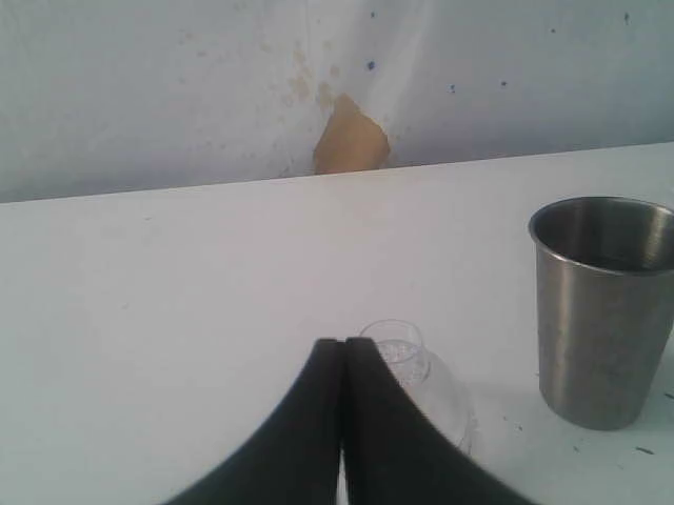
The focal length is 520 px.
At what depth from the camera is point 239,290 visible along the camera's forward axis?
497 mm

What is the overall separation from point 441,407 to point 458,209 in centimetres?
30.2

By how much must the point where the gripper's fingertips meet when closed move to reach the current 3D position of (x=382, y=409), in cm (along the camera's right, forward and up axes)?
(0.6, -3.5, 0.3)

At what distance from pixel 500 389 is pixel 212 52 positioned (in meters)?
0.536

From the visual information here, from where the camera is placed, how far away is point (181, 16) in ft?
2.130

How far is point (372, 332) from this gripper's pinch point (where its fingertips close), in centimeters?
24.8

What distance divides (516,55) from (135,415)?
23.87 inches

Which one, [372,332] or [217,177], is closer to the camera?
[372,332]

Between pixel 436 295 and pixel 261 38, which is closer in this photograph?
pixel 436 295

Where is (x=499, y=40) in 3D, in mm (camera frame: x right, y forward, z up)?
(211, 671, 242)

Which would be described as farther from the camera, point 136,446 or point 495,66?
point 495,66

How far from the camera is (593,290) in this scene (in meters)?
0.271

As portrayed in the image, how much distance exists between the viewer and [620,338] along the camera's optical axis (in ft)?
0.924

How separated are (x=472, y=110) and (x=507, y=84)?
0.055 m

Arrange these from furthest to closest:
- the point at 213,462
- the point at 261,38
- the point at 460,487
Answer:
1. the point at 261,38
2. the point at 213,462
3. the point at 460,487

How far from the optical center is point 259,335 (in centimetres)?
43.6

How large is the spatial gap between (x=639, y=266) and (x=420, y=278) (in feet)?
0.669

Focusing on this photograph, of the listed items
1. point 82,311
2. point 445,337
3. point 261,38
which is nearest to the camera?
point 445,337

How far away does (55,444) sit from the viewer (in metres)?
0.355

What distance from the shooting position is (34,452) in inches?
13.82

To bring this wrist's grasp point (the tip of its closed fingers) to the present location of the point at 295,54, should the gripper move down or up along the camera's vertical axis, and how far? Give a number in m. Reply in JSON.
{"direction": "up", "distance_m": 0.259}

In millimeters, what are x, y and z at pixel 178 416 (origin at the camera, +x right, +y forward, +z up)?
(-110, 366, -131)

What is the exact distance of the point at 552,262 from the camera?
28.1 centimetres

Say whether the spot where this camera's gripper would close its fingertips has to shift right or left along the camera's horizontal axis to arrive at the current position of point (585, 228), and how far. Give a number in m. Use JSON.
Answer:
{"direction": "right", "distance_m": 0.152}

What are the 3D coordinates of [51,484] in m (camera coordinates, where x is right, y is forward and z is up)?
(-0.178, 0.328, -0.160)

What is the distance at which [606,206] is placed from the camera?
317mm

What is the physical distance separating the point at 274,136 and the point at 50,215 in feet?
1.045
